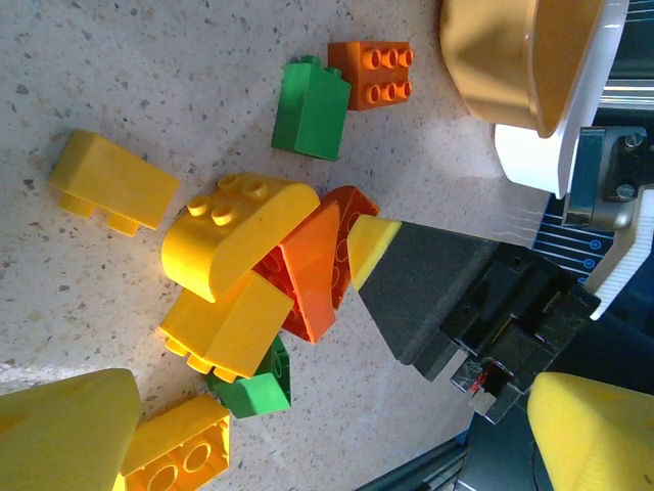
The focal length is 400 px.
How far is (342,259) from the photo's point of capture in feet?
0.673

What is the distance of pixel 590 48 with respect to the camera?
1.115ft

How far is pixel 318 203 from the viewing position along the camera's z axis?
0.172 metres

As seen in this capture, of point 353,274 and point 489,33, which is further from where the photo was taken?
point 489,33

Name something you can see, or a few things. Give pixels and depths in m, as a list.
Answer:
- yellow brick (175, 450): 0.161 m

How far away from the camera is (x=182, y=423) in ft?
0.548

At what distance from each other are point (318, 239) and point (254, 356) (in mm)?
57

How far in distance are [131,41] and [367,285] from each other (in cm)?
12.2

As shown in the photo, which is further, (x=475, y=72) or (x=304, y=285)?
(x=475, y=72)

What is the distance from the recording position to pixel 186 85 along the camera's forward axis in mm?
146

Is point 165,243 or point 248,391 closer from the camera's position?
point 165,243

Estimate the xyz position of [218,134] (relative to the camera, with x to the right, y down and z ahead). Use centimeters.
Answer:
(-4.4, -4.5, 16.2)

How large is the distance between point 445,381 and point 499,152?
288 mm

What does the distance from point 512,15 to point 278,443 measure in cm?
29.4

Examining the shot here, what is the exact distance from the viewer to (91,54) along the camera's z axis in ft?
0.396

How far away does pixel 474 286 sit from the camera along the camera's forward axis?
15.1 centimetres

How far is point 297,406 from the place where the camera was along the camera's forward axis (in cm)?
26.0

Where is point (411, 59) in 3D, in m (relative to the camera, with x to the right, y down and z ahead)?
(0.046, -0.101, 0.215)
